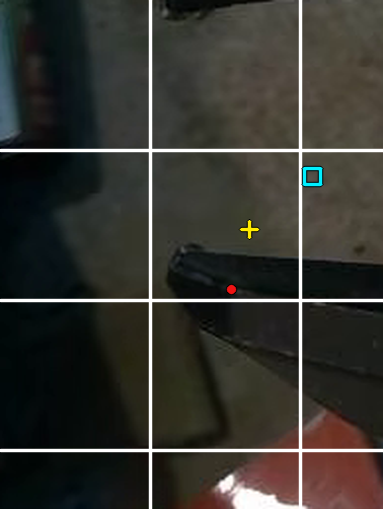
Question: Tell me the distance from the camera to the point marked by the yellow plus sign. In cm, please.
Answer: 18.4cm from the camera.

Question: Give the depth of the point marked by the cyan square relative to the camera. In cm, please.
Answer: Roughly 17.4cm from the viewpoint.

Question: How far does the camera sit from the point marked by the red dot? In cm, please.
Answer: Estimated at 8.9cm.

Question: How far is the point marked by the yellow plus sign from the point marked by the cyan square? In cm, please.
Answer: That's roughly 2.0cm.

